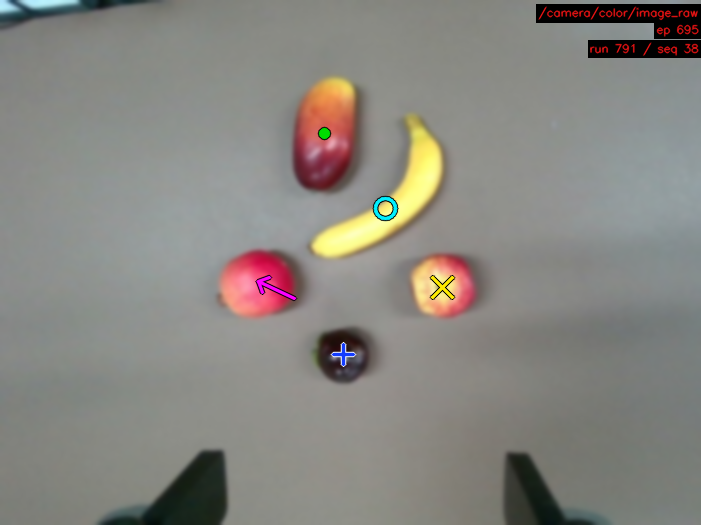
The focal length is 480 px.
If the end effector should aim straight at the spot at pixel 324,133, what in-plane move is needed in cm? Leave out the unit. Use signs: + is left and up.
[+6.4, +20.4]
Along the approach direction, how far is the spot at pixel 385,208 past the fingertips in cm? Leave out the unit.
36.3
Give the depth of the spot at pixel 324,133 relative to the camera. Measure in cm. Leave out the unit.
49.3
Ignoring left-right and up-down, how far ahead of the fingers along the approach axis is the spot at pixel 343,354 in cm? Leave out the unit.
35.9
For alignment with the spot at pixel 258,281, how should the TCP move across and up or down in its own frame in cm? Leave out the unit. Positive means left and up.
[+13.7, +5.0]
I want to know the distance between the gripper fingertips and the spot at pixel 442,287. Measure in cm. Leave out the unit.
34.3
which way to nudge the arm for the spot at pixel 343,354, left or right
left
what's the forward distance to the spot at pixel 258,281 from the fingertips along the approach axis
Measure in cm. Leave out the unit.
35.0
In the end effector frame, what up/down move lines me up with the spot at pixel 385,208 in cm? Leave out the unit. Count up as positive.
+12.9
